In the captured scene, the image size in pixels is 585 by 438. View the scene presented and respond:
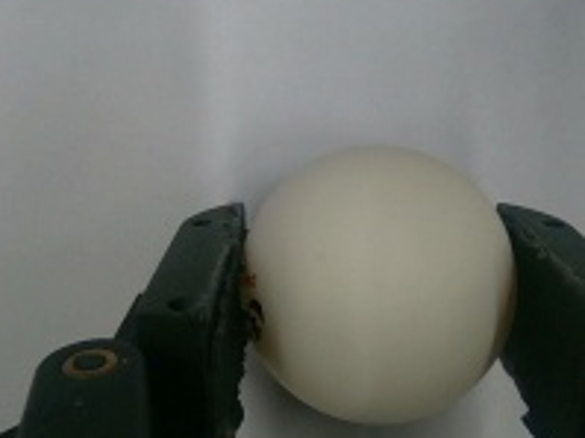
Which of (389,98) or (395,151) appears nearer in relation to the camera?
(395,151)

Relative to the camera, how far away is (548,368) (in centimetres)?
7.4

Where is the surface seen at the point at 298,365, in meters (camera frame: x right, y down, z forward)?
(0.001, 0.017, 0.074)

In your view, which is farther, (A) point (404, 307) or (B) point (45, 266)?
(B) point (45, 266)

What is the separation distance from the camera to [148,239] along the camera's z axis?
11.9 centimetres

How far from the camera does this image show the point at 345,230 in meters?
0.072

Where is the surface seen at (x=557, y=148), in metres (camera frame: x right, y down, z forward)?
(0.049, -0.013, 0.116)

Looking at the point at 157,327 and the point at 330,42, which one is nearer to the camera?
the point at 157,327

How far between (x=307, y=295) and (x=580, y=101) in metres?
0.075

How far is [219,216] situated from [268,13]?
0.150 ft

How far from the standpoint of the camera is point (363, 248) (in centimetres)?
7.0

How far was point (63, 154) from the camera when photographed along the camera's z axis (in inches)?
4.73

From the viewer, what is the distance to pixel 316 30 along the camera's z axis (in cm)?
11.8

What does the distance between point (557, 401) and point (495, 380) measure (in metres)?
0.047

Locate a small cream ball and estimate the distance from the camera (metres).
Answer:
[383,283], 0.069 metres

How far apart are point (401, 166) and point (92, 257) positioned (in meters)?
0.066

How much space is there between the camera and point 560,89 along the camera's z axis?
0.381ft

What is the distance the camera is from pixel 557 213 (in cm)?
11.6
